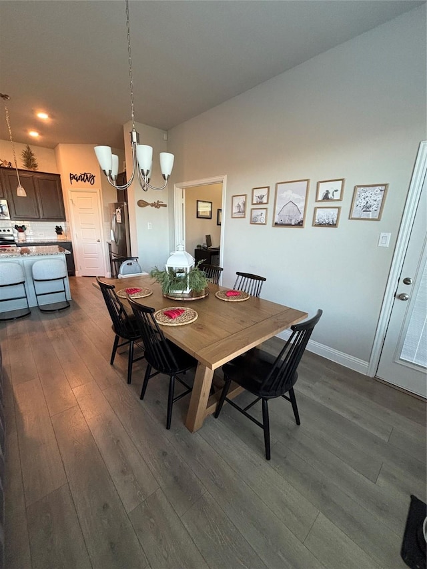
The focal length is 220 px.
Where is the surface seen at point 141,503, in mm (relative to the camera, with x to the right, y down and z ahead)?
(-391, 1182, 1207)

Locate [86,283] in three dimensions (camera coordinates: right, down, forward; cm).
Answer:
(-295, -2, 520)

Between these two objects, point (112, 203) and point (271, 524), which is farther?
point (112, 203)

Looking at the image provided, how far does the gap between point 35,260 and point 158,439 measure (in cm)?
366

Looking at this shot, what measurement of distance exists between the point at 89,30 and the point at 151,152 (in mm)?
1349

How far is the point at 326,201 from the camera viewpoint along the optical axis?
7.58ft

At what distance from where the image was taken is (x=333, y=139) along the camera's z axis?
7.22ft

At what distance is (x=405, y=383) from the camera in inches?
81.9

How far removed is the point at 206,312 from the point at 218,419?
83 cm

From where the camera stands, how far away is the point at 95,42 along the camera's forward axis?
6.91ft

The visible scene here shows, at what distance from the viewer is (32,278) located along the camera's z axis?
3680mm

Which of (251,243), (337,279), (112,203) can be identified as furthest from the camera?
(112,203)

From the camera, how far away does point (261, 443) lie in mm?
1557

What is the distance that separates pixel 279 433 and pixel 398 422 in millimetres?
979

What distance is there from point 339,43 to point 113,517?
387cm

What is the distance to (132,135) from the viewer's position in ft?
5.50

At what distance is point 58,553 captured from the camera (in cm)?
102

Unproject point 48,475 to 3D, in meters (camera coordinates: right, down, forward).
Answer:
(-0.98, 1.13, 1.32)

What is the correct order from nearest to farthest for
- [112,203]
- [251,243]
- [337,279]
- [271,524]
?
[271,524], [337,279], [251,243], [112,203]

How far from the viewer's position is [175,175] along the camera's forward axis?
411cm

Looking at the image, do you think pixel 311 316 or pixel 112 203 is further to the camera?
pixel 112 203

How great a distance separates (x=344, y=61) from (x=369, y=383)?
9.89ft

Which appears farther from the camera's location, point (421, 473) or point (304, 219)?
point (304, 219)
